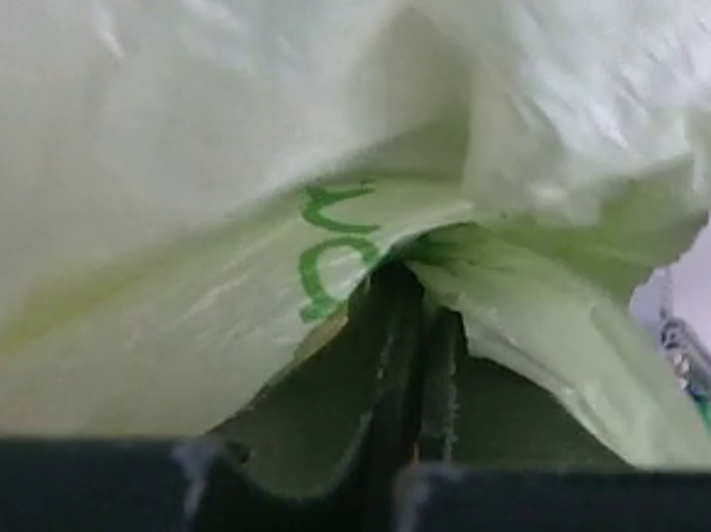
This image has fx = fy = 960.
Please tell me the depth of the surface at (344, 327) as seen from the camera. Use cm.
11.1
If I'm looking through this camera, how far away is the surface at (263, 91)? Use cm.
10.4
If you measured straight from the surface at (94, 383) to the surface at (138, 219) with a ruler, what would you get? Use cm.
1.8
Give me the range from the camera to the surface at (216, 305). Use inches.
4.0
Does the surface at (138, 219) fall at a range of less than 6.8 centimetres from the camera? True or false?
False.
